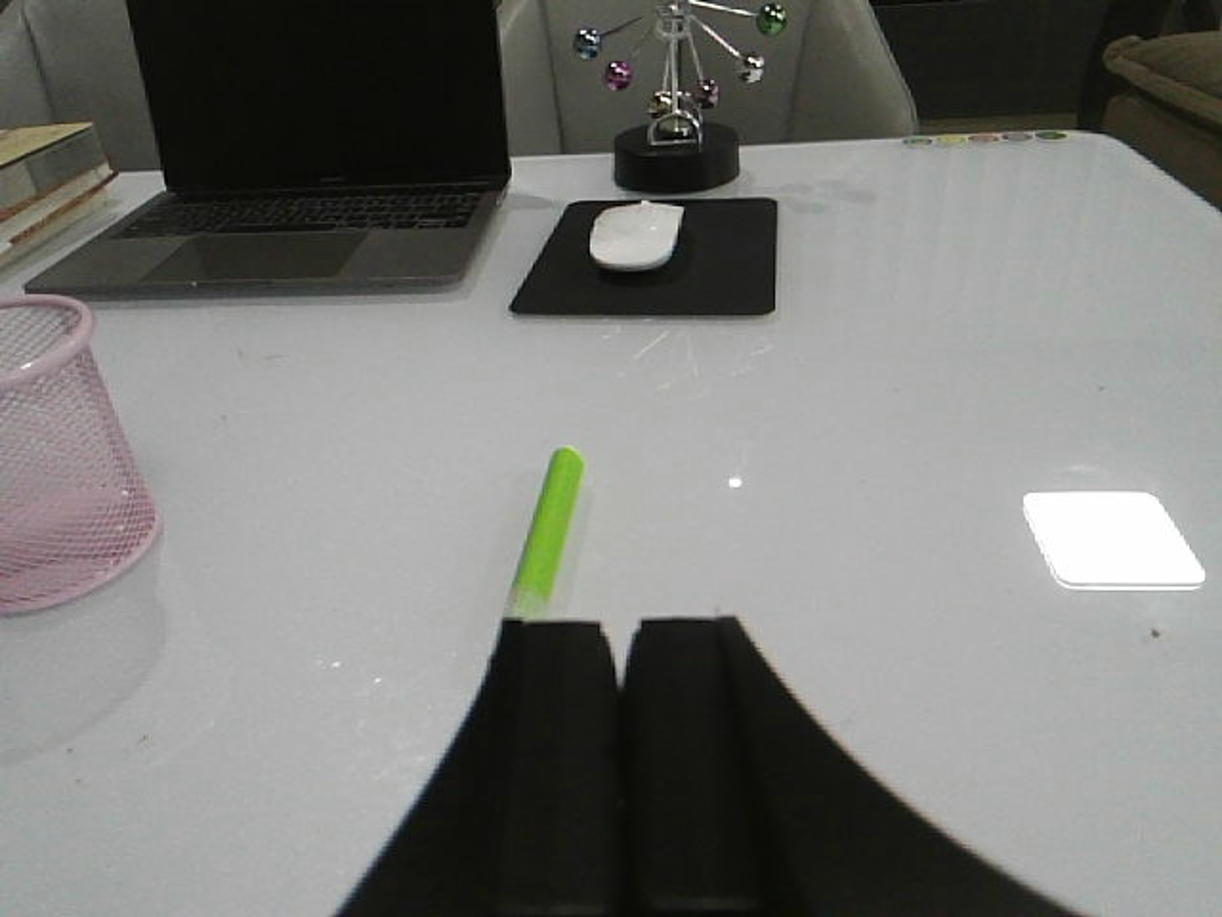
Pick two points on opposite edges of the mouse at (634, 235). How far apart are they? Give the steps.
True span ~ 5.7 cm
Opposite edges: (590, 235), (676, 235)
Span in the image = 676 - 590 = 86 px
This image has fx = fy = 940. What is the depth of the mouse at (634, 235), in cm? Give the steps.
Depth = focal length * true span / span in the image = 940 * 5.7 / 86 = 62.3 cm
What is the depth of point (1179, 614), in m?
0.333
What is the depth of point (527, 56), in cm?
98.1
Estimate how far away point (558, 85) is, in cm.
100.9
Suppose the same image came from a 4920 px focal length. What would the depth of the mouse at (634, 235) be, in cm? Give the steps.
Depth = focal length * true span / span in the image = 4920 * 5.7 / 86 = 326.1 cm
